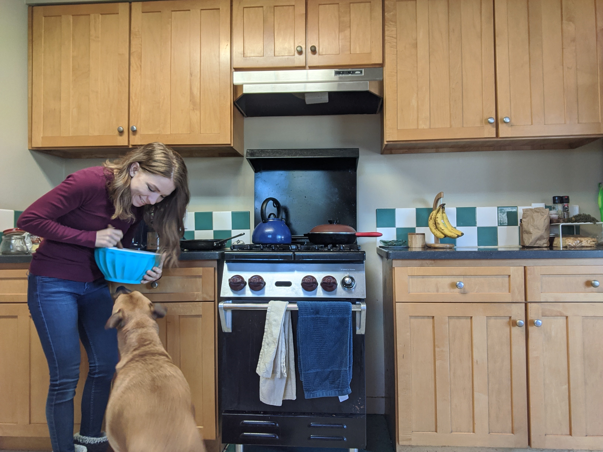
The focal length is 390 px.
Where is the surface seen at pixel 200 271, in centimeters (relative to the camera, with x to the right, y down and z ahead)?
(-45, 21, 177)

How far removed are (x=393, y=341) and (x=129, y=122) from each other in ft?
5.77

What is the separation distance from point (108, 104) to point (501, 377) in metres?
2.34

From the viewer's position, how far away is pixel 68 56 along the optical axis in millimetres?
2143

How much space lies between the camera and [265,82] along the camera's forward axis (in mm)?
2002

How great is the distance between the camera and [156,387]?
4.02 ft

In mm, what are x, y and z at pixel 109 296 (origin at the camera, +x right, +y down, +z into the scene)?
(-801, 295, 1649)

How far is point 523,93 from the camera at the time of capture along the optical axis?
1977mm

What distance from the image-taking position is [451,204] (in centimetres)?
234

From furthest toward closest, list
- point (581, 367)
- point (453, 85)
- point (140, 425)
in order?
point (453, 85) → point (581, 367) → point (140, 425)

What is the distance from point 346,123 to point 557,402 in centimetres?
174

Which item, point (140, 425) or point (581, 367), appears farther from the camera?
point (581, 367)

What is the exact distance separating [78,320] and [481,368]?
170 cm

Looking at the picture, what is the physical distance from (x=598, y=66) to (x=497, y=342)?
4.76 feet

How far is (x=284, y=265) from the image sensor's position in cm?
171

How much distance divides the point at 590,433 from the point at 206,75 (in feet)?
8.02

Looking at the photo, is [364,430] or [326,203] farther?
[326,203]

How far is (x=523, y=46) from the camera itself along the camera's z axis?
1979mm

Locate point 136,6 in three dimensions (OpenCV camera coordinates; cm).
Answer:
(-88, -118, 212)

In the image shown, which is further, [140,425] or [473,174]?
[473,174]

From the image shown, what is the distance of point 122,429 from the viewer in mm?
1228

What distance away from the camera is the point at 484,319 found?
5.58 ft

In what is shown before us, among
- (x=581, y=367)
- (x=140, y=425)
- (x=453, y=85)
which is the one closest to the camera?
(x=140, y=425)
